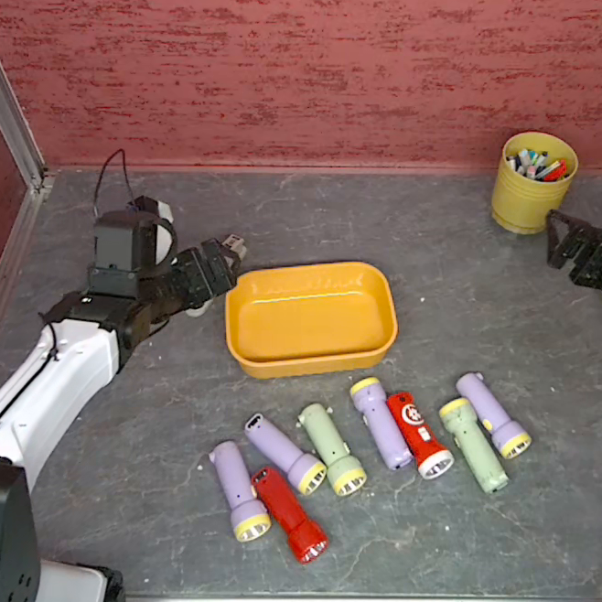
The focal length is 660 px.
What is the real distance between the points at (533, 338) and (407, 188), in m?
0.359
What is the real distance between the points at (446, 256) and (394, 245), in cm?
8.9
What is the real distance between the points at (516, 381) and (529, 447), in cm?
10.8
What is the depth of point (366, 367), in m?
0.966
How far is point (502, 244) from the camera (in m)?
1.139
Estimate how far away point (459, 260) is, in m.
1.112
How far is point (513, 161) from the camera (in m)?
1.093
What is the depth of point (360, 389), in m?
0.915
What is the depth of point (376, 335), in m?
1.019
